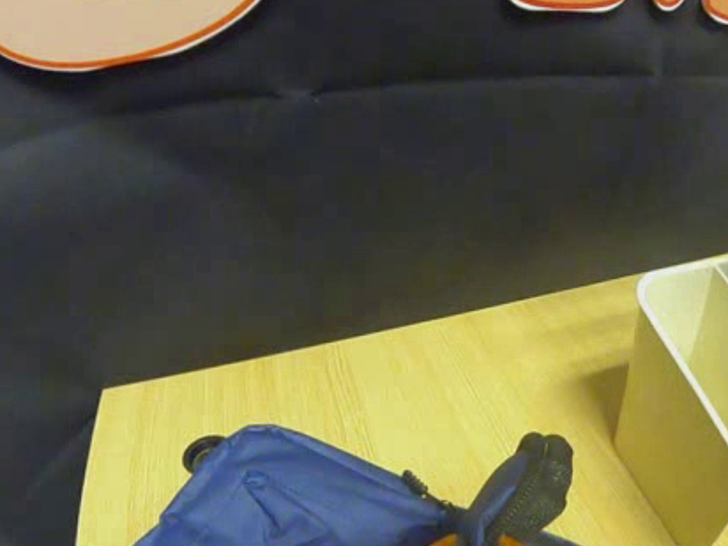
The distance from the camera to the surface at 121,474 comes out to 54.5 cm.
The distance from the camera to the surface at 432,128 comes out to 50.1 cm.
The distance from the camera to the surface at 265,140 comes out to 48.8 cm.
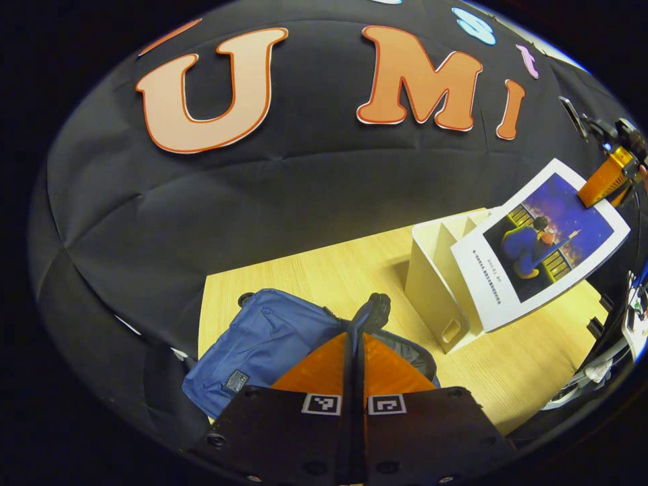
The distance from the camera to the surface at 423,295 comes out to 39.9 cm.
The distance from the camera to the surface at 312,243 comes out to 65.2 cm.
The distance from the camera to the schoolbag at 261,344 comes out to 32.3 cm.
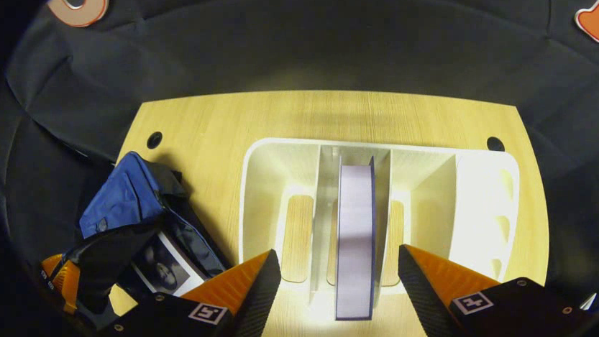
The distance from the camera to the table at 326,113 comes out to 46.9 cm.
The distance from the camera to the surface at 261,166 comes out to 29.6 cm.
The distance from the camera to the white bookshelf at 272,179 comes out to 34.5 cm.
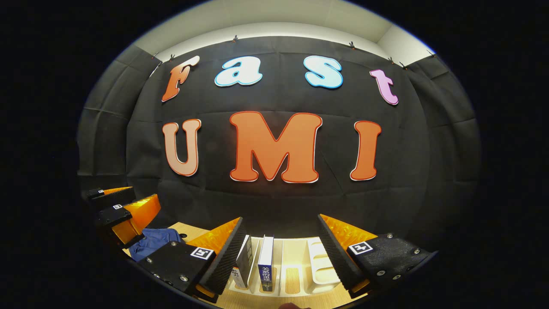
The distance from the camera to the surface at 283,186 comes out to 54.1 cm.
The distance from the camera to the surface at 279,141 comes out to 50.9 cm.
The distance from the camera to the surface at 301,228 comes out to 58.2 cm.
